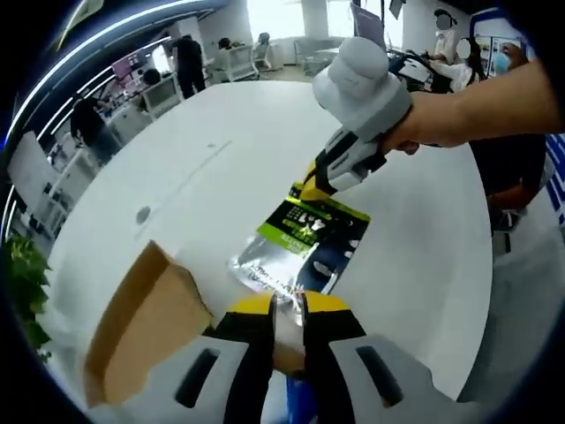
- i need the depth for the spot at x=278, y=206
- I'd estimate 10.2 in.
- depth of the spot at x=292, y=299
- 7.2 in or so.
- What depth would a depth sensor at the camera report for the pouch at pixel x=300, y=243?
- Approximately 8.7 in.
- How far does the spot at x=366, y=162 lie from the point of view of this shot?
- It's roughly 6.6 in from the lens.
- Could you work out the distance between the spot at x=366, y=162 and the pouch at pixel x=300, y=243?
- Close to 4.7 in.
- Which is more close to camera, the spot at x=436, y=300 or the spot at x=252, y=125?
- The spot at x=436, y=300 is closest.
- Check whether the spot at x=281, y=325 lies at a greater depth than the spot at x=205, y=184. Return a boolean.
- False
